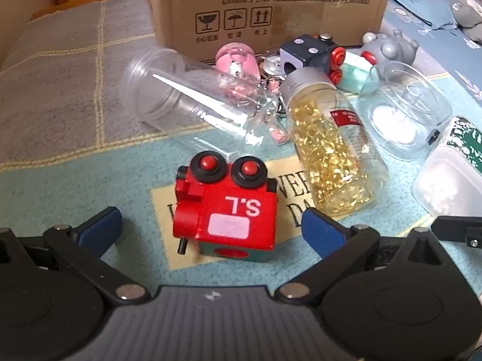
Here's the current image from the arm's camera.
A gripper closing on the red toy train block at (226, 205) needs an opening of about 0.05 meters.
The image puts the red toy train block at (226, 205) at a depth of 0.13 meters.
